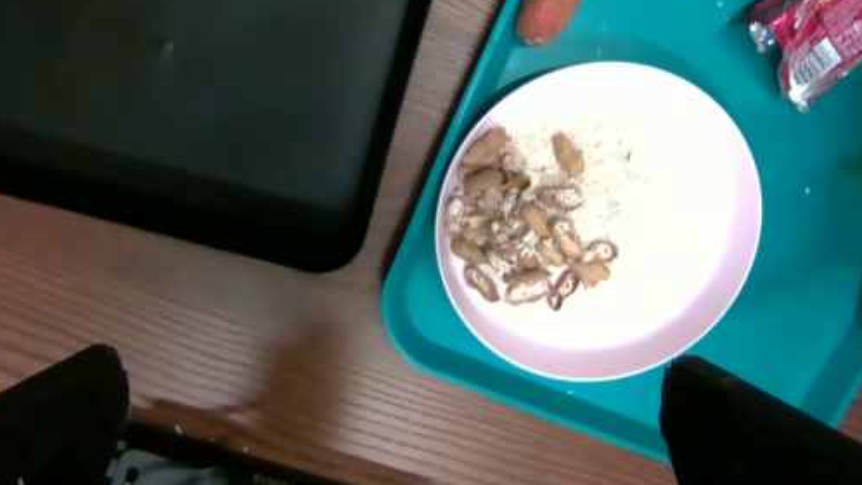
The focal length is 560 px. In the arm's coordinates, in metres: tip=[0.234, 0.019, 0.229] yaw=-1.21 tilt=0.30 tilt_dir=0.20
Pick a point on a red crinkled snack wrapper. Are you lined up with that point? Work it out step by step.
Red crinkled snack wrapper: at (838, 11)
Spot straight below the gripper: (374, 176)
Error right in the picture ≈ 0.244 m
Error up in the picture ≈ 0.093 m
Picture right, in the arm's axes = (cos(yaw), sin(yaw)) = (cos(-1.21), sin(-1.21)) = (0.353, -0.936)
Picture up, in the arm's axes = (-sin(yaw), cos(yaw)) = (0.936, 0.353)
Move = error right · picture right + error up · picture up = 0.244 · (0.353, -0.936) + 0.093 · (0.936, 0.353) = (0.173, -0.196) m
Goal = tip + move = (0.234, 0.019) + (0.173, -0.196) = (0.407, -0.177) m
Length of the move = √(0.173² + (-0.196)²) = 0.261 m
Lined up (within 0.02 m)? 0.261 ≥ 0.02, so no
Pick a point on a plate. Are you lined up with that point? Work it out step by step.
Plate: at (669, 182)
Spot straight below the gripper: (374, 176)
Error right in the picture ≈ 0.172 m
Error up in the picture ≈ -0.003 m
Picture right, in the arm's axes = (cos(yaw), sin(yaw)) = (cos(-1.21), sin(-1.21)) = (0.353, -0.936)
Picture up, in the arm's axes = (-sin(yaw), cos(yaw)) = (0.936, 0.353)
Move = error right · picture right + error up · picture up = 0.172 · (0.353, -0.936) + (-0.003) · (0.936, 0.353) = (0.058, -0.162) m
Goal = tip + move = (0.234, 0.019) + (0.058, -0.162) = (0.292, -0.143) m
Length of the move = √(0.058² + (-0.162)²) = 0.172 m
Lined up (within 0.02 m)? 0.172 ≥ 0.02, so no
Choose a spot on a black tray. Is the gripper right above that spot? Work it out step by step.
Black tray: at (135, 26)
Spot straight below the gripper: (374, 176)
Error right in the picture ≈ -0.130 m
Error up in the picture ≈ 0.080 m
Picture right, in the arm's axes = (cos(yaw), sin(yaw)) = (cos(-1.21), sin(-1.21)) = (0.353, -0.936)
Picture up, in the arm's axes = (-sin(yaw), cos(yaw)) = (0.936, 0.353)
Move = error right · picture right + error up · picture up = -0.130 · (0.353, -0.936) + 0.080 · (0.936, 0.353) = (0.029, 0.150) m
Goal = tip + move = (0.234, 0.019) + (0.029, 0.150) = (0.263, 0.169) m
Length of the move = √(0.029² + 0.150²) = 0.153 m
Lined up (within 0.02 m)? 0.153 ≥ 0.02, so no
